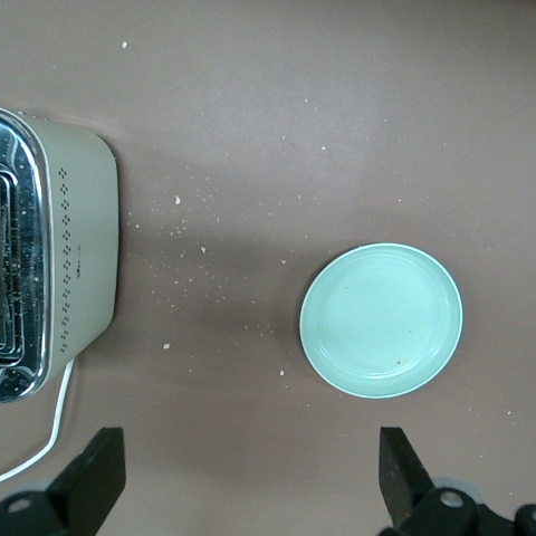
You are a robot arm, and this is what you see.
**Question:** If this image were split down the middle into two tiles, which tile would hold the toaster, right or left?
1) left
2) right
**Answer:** 1

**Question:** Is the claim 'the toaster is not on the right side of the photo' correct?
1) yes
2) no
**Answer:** 1

